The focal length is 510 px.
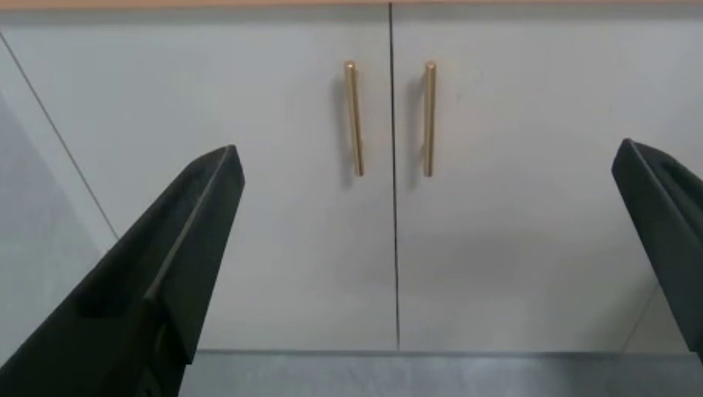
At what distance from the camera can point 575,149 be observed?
589 millimetres

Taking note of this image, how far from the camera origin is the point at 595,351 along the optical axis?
94.8 centimetres

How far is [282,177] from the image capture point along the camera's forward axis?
0.656 m

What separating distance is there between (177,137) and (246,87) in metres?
0.119

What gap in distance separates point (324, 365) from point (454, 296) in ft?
1.260

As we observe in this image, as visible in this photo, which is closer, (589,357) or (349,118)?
(349,118)

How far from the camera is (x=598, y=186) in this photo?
631mm

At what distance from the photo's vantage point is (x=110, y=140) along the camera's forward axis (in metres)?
0.629

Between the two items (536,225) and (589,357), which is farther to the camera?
(589,357)

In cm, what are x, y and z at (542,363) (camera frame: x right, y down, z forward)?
(39.8, 34.4, 103.1)

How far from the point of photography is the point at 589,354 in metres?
1.032

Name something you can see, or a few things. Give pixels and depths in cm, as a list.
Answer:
- pale cabinet doors (284,216): 70.8 cm

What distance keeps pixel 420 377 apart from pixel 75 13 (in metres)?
0.867

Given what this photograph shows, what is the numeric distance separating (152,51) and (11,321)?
1.190 feet

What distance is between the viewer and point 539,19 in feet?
1.554

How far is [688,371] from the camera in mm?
984

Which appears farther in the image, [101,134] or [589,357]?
[589,357]

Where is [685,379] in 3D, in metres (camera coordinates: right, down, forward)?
(0.675, 0.366, 0.974)
